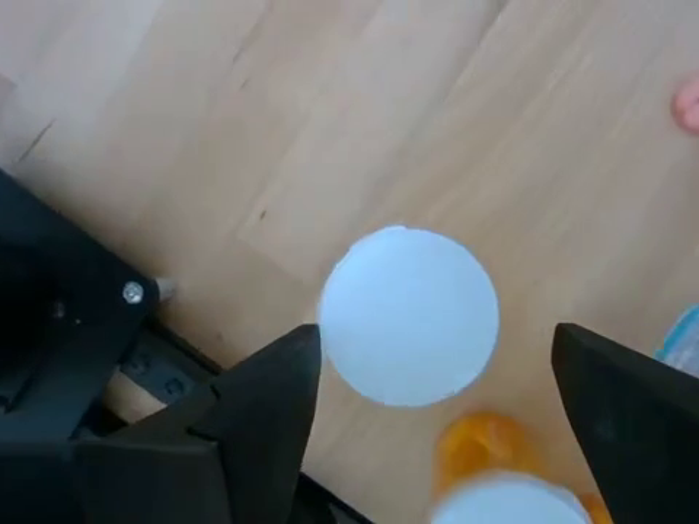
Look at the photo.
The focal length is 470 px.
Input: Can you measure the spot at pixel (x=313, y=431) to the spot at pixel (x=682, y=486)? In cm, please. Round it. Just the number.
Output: 15
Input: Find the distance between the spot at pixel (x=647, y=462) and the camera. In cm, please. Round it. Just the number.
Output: 6
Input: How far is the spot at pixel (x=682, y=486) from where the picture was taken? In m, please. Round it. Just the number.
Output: 0.06
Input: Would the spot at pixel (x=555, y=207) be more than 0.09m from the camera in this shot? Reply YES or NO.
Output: YES.
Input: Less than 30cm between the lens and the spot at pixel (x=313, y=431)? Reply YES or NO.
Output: YES.
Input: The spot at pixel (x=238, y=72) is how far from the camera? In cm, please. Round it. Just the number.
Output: 24
